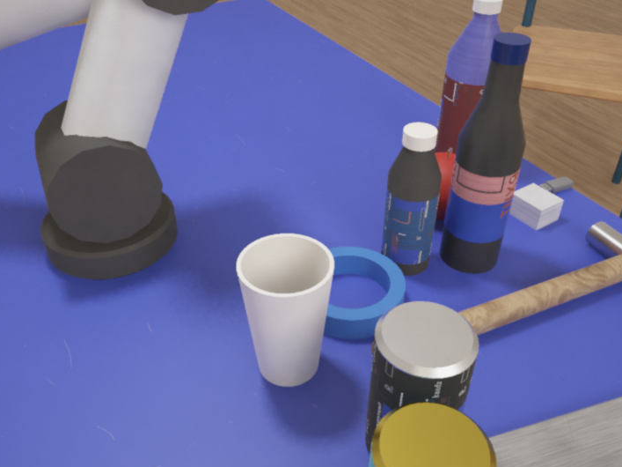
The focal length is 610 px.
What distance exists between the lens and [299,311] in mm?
442

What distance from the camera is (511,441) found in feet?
1.477

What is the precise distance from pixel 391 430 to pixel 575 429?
0.678 feet

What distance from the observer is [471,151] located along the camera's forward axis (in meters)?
0.546

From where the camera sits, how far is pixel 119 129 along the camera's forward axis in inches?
21.78

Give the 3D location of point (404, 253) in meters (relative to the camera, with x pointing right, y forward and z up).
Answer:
(0.092, 0.599, -0.020)

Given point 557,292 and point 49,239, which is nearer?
point 557,292

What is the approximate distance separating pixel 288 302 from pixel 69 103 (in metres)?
0.299

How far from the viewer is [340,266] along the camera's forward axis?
24.10 inches

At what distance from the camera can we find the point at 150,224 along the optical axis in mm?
627

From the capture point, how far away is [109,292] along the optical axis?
0.596 meters

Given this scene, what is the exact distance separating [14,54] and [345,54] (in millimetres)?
606

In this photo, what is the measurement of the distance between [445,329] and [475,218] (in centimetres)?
21.5

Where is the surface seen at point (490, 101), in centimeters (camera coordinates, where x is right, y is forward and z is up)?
(15.5, 52.5, 11.4)

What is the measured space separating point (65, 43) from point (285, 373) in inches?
36.36

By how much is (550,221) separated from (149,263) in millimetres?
444

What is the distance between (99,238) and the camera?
0.588m

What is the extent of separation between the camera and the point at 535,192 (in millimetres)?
690

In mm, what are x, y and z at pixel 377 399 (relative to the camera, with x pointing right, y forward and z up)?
(45, 405, -111)
